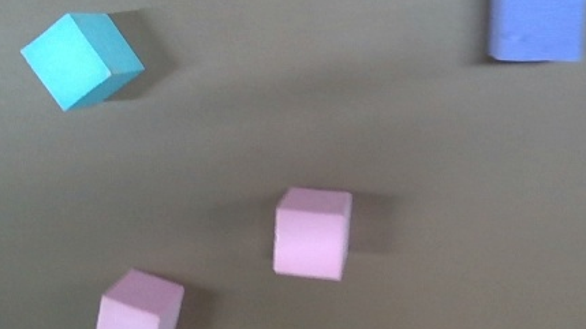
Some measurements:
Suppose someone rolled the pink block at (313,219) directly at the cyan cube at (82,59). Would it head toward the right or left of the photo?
Left.
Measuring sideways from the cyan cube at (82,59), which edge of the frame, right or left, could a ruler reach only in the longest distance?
Right.
